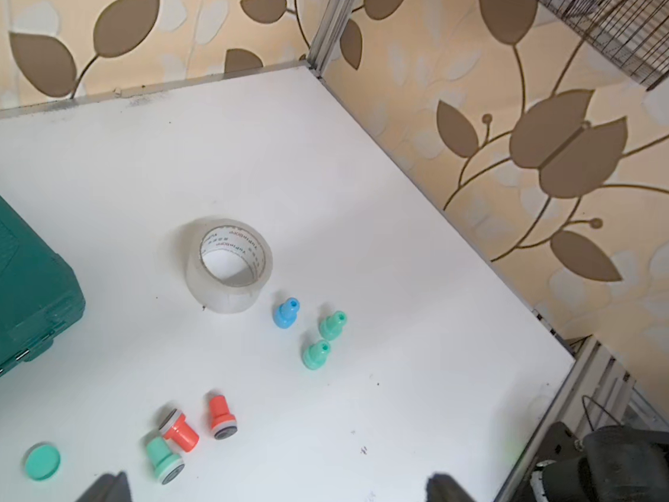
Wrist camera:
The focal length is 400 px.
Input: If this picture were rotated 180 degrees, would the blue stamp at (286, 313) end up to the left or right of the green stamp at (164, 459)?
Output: left
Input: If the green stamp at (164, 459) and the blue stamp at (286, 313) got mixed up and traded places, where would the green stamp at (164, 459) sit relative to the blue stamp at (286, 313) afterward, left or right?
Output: right
